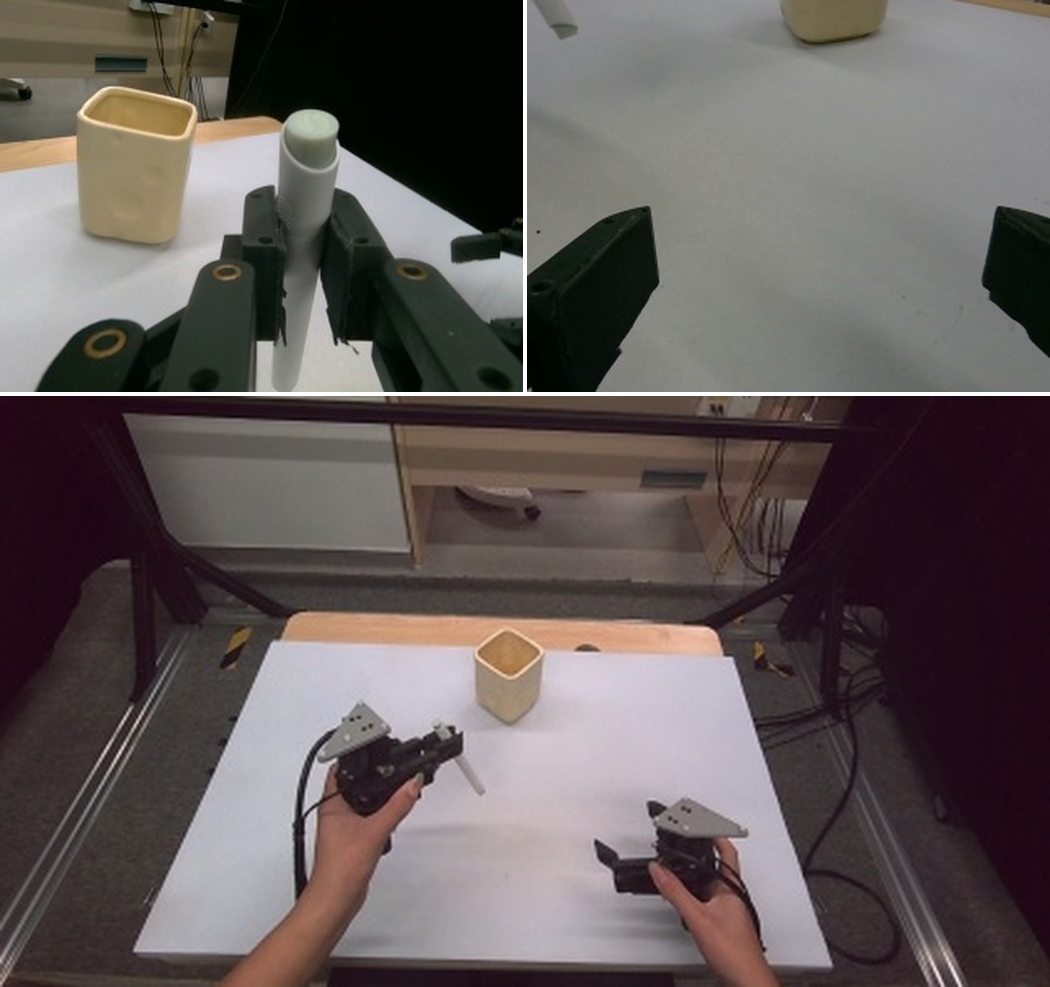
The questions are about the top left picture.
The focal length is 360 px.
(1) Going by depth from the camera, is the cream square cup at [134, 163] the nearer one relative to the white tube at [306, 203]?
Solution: no
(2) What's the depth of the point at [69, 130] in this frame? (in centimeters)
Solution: 162.7 cm
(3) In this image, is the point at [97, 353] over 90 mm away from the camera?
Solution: no
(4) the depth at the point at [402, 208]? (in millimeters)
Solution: 490 mm
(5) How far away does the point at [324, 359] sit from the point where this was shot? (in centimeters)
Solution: 26.2 cm
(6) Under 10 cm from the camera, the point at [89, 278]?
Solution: no
